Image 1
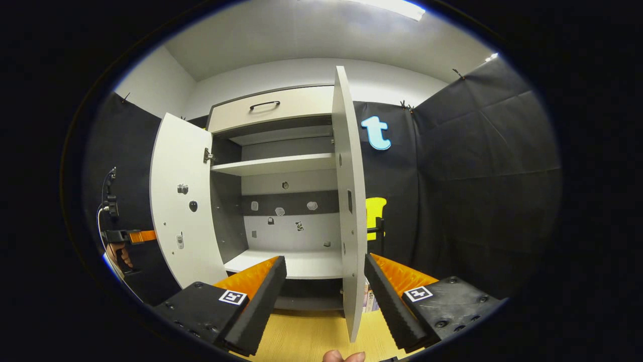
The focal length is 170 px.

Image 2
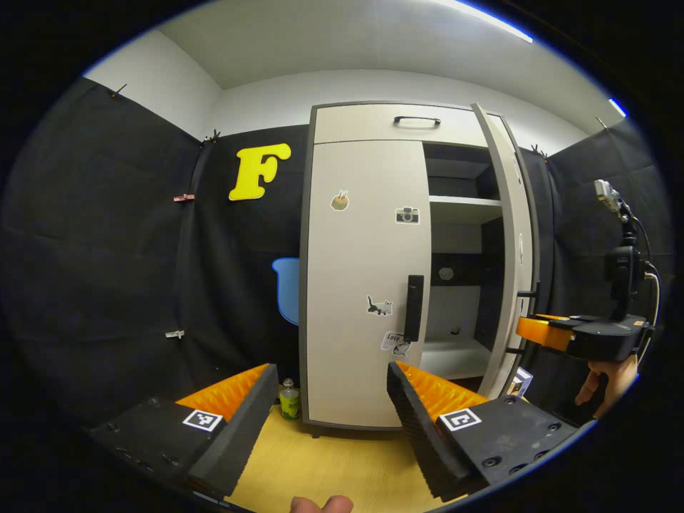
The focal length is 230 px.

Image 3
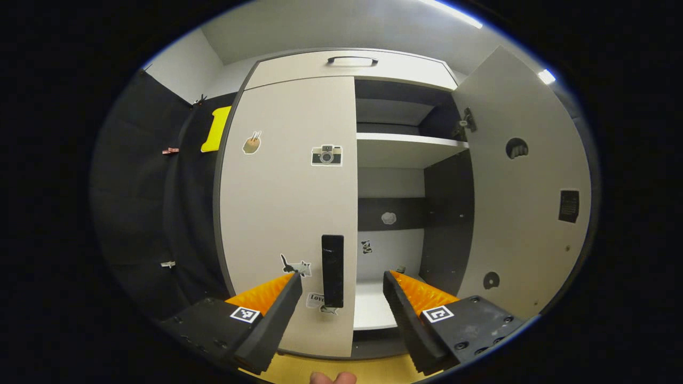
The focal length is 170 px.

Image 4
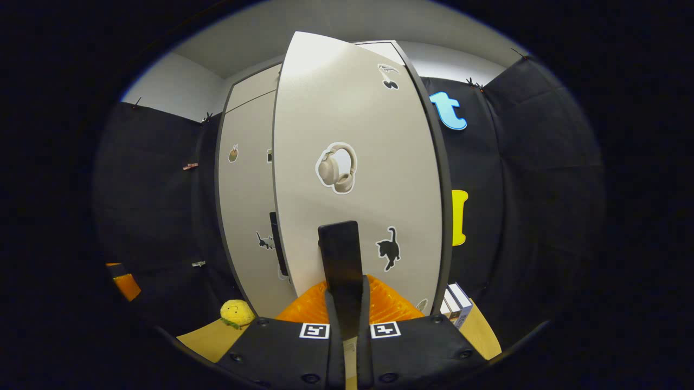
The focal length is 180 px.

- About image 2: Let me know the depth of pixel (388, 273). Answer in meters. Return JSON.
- {"value_m": 0.450}
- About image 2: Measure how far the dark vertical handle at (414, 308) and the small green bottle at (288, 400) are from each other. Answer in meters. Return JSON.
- {"value_m": 0.553}
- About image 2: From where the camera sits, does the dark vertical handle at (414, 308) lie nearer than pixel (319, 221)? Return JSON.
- {"value": true}
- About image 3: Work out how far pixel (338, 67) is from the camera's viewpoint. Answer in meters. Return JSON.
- {"value_m": 0.287}
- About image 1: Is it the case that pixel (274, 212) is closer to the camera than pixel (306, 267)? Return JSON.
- {"value": false}
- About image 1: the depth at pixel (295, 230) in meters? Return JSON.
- {"value_m": 0.792}
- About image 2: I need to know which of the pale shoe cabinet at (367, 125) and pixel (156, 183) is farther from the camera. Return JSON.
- {"value": "pixel (156, 183)"}
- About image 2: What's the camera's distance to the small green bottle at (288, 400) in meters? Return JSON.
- {"value_m": 0.588}
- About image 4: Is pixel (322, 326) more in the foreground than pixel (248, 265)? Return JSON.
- {"value": true}
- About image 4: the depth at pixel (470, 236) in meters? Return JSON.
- {"value_m": 0.755}
